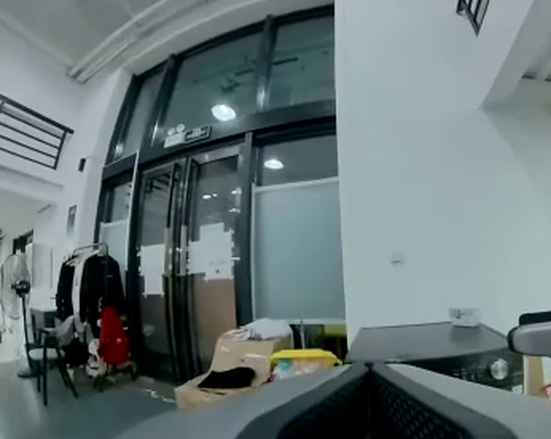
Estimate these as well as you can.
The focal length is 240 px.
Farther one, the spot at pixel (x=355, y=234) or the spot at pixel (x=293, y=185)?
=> the spot at pixel (x=293, y=185)
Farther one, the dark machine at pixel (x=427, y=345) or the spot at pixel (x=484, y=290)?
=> the spot at pixel (x=484, y=290)
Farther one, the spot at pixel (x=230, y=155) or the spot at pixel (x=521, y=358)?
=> the spot at pixel (x=230, y=155)
